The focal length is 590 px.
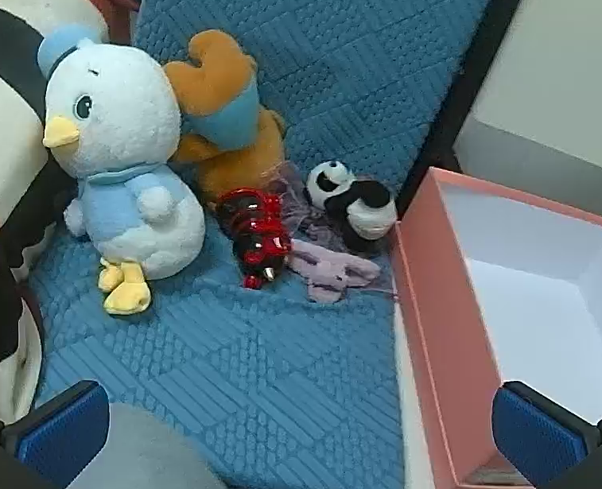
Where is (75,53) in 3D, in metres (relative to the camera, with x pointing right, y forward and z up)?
(-0.209, 0.507, 0.177)

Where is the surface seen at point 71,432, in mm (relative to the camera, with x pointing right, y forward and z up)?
(-47, 111, -38)

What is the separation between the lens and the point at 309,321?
619mm

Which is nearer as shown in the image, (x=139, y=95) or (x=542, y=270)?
(x=139, y=95)

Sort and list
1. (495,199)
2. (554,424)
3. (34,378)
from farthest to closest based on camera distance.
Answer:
1. (495,199)
2. (34,378)
3. (554,424)

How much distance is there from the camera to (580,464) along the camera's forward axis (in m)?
0.078

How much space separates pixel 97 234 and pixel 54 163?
0.089m

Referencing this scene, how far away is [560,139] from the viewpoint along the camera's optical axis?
26.32 inches

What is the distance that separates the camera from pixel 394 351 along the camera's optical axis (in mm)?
627

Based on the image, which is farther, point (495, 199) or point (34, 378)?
point (495, 199)

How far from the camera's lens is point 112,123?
0.499 meters

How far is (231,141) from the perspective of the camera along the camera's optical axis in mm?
608

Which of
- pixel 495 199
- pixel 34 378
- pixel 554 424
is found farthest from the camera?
pixel 495 199

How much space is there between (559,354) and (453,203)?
0.737ft

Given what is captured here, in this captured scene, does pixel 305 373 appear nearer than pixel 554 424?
No

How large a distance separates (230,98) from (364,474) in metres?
0.379

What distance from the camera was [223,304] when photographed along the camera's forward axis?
60.1 cm

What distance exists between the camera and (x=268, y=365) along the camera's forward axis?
0.569m

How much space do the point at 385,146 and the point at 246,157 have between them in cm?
16.8

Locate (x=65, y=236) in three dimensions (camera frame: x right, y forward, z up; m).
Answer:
(-0.251, 0.604, 0.009)

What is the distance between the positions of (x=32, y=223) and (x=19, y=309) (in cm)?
10.8

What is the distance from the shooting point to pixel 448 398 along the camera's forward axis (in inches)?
21.28

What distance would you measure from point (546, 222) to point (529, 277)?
0.293 feet
